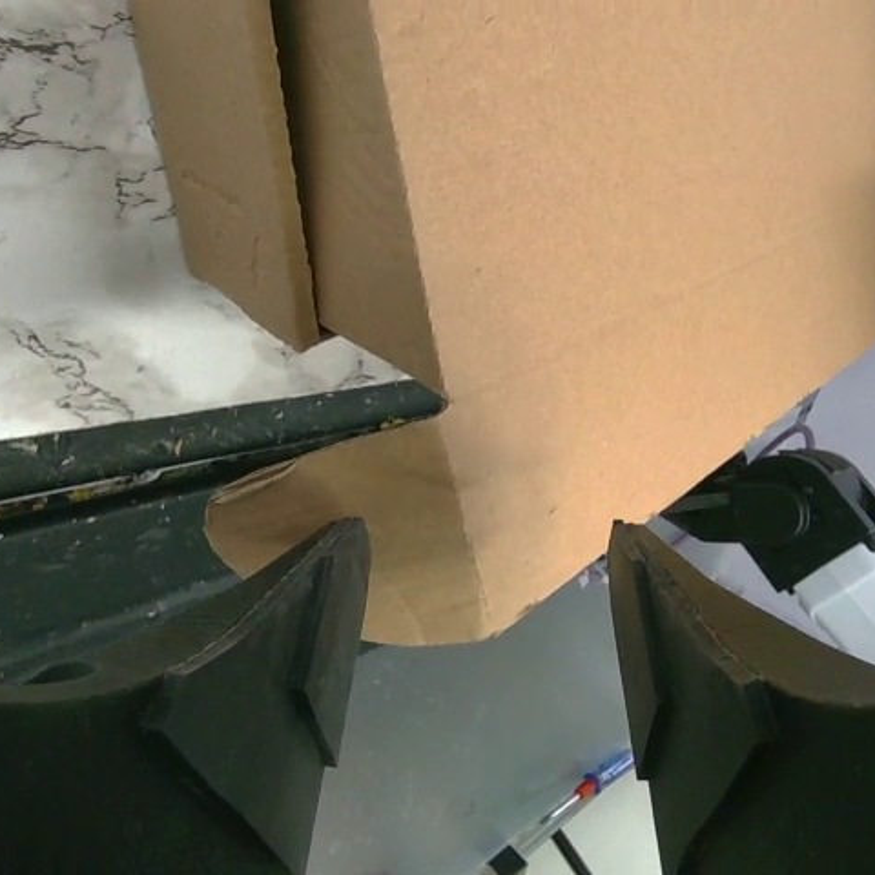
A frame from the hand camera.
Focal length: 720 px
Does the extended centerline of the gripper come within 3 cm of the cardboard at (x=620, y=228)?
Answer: no
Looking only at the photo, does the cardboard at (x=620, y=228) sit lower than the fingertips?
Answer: no
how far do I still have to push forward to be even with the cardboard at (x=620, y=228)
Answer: 0.061 m
